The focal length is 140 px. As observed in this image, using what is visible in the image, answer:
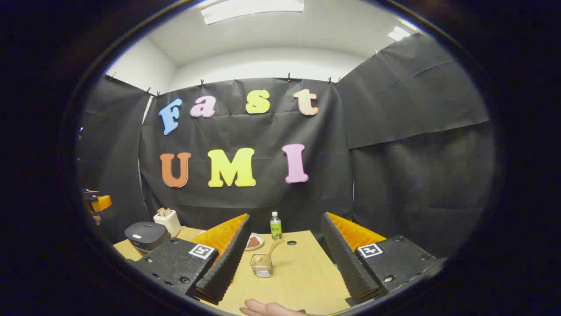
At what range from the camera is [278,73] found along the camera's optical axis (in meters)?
1.148

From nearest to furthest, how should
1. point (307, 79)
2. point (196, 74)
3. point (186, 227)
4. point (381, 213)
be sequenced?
point (381, 213) < point (186, 227) < point (307, 79) < point (196, 74)

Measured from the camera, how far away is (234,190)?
0.943m

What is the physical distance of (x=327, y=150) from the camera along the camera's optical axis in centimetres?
103.3

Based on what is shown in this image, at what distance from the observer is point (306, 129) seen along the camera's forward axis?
1.036 metres

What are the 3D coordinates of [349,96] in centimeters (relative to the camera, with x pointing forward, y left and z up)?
(97.1, -57.7, 61.4)

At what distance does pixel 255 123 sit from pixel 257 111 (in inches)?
4.79

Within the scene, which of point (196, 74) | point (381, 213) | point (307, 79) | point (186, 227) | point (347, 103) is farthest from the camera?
point (196, 74)

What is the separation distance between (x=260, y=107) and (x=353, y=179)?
3.214 feet

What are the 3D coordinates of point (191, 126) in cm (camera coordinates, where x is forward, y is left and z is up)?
(93.9, 72.5, 31.2)

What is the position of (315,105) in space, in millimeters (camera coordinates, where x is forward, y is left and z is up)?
(1080, -286, 531)

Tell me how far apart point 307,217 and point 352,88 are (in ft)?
4.065

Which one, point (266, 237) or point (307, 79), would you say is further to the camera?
point (307, 79)

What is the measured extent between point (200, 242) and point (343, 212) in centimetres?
113.1

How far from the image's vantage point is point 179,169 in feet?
2.900

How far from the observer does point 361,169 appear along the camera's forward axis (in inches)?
35.90

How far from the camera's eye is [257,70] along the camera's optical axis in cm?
117.4

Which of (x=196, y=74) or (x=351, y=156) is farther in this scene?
(x=196, y=74)

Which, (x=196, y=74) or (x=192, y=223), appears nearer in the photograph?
(x=192, y=223)

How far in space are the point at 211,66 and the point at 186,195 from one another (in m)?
1.771

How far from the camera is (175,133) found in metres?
0.906

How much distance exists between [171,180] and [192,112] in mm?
650

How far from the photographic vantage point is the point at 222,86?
1.009m
